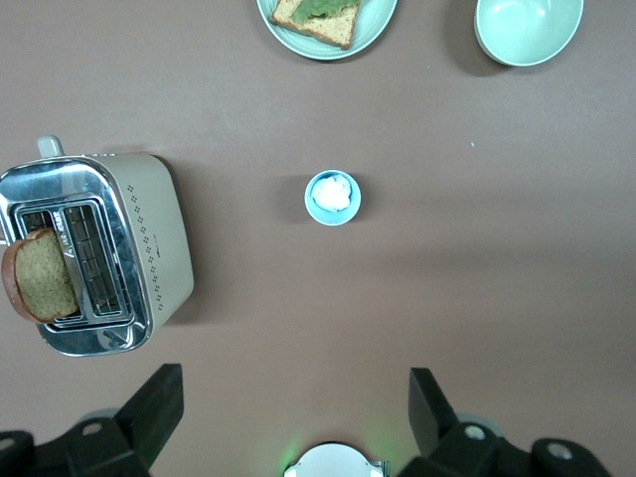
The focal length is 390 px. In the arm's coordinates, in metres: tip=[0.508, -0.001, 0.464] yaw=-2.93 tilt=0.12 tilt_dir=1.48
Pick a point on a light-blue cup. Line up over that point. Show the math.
Light-blue cup: at (325, 218)
Where the gripper would land: (325, 223)
Offset right in the image ~ 0.002 m
Offset up in the image ~ 0.015 m
Image right, in the arm's axes = (cos(yaw), sin(yaw)) = (cos(-2.93), sin(-2.93)) = (-0.978, -0.210)
Image up, in the arm's axes = (-sin(yaw), cos(yaw)) = (0.210, -0.978)
Move = offset right * image right + offset up * image up = 0.002 * (-0.978, -0.210) + 0.015 * (0.210, -0.978) = (0.001, -0.015) m
Goal = tip + move = (0.508, -0.001) + (0.001, -0.015) = (0.509, -0.016) m
Distance to move = sqrt(0.001**2 + (-0.015)**2) = 0.015 m
Lined up before the move (within 0.02 m)? 0.015 < 0.02, so yes
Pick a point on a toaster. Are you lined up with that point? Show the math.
Toaster: at (111, 209)
Where the gripper would land: (325, 223)
Offset right in the image ~ -0.242 m
Offset up in the image ~ 0.049 m
Image right, in the arm's axes = (cos(yaw), sin(yaw)) = (cos(-2.93), sin(-2.93)) = (-0.978, -0.210)
Image up, in the arm's axes = (-sin(yaw), cos(yaw)) = (0.210, -0.978)
Move = offset right * image right + offset up * image up = -0.242 * (-0.978, -0.210) + 0.049 * (0.210, -0.978) = (0.247, 0.003) m
Goal = tip + move = (0.508, -0.001) + (0.247, 0.003) = (0.755, 0.002) m
Distance to move = sqrt(0.247**2 + 0.003**2) = 0.247 m
Lined up (within 0.02 m)? 0.247 >= 0.02, so no
